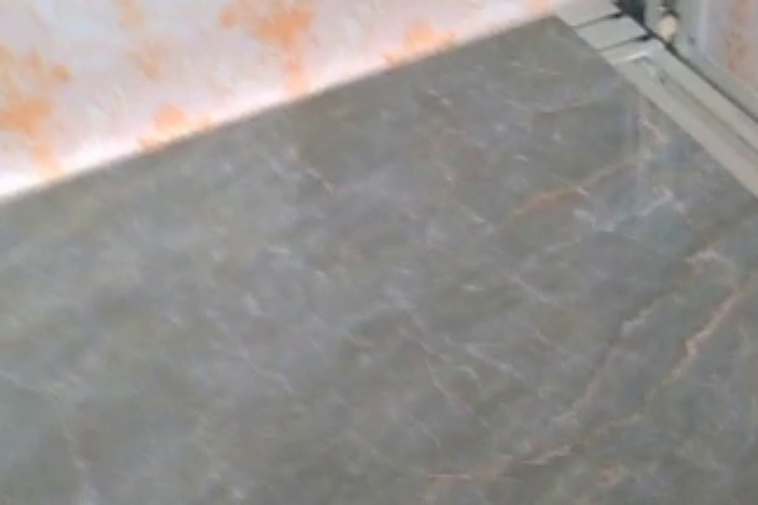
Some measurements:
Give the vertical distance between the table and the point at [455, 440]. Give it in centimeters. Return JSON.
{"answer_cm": 0.0}

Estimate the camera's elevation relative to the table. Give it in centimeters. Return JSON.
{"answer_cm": 23.8}

